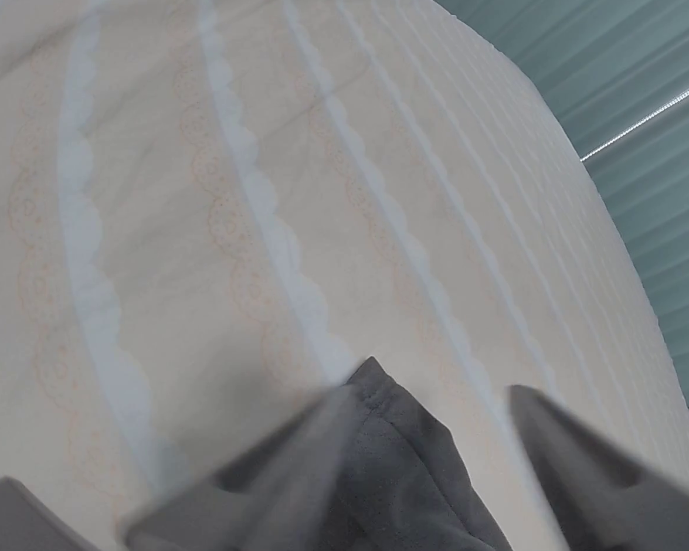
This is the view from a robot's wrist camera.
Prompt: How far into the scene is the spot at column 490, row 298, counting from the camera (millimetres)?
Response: 204

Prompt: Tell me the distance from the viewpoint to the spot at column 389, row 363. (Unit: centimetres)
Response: 14.6

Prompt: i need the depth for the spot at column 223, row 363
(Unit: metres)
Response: 0.113

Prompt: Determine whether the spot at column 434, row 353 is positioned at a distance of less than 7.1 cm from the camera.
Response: no

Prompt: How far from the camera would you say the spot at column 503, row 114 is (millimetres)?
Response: 401

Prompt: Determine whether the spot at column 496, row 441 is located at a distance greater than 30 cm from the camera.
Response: no

